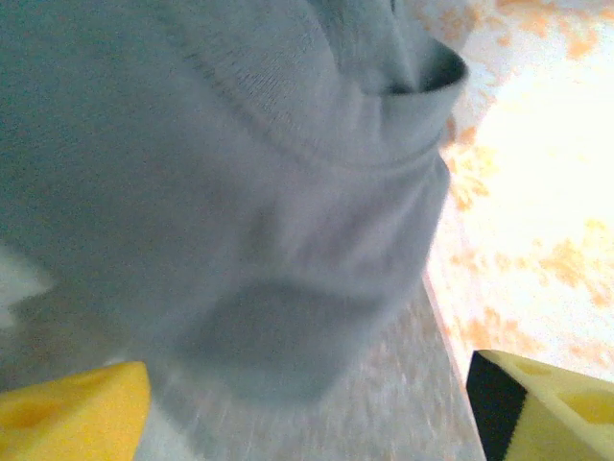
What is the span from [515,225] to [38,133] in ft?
0.741

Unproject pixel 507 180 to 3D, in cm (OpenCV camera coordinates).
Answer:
(11.2, -2.8, 20.3)

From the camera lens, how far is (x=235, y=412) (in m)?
0.145

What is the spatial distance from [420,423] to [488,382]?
0.204 meters

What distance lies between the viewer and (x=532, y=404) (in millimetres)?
68

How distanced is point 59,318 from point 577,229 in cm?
23.4

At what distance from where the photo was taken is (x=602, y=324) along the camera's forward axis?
221mm

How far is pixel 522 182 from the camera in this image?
200 mm

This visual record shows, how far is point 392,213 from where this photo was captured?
14.2 cm

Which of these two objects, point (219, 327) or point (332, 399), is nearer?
point (219, 327)

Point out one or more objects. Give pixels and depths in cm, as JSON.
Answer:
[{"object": "hem", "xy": [398, 157], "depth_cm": 13.9}]

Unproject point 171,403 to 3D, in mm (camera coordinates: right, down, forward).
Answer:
(-44, 58, 125)

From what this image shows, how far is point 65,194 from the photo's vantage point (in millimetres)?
97

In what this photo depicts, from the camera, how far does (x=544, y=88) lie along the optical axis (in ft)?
0.560

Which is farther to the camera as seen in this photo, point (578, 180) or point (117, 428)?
point (578, 180)

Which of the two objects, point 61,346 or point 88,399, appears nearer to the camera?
point 88,399

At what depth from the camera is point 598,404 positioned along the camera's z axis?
0.228ft

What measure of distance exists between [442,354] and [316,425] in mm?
145
